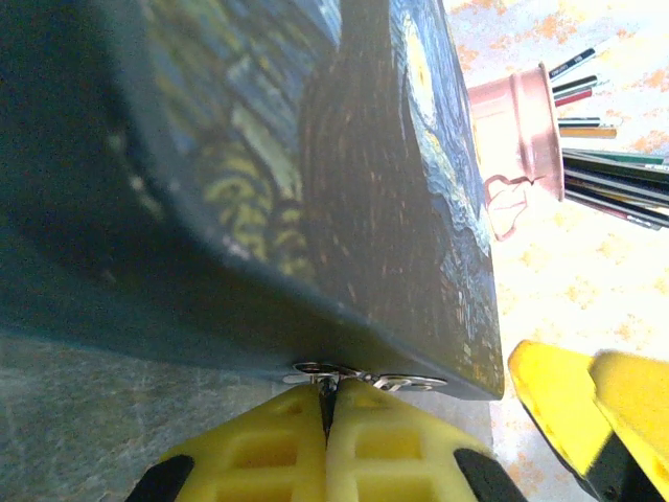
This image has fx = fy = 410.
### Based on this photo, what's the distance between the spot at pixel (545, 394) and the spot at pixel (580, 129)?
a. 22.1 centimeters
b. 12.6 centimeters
a. 22.1 centimeters

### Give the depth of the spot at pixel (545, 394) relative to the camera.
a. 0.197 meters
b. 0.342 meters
a. 0.197 meters

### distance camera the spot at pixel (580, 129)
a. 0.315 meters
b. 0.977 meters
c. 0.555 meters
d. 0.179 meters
a. 0.315 meters

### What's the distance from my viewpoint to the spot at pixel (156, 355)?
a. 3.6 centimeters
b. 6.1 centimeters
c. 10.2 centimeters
c. 10.2 centimeters

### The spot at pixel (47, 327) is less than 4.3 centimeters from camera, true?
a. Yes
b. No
b. No

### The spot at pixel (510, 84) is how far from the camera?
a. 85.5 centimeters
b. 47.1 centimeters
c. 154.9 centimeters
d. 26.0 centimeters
d. 26.0 centimeters

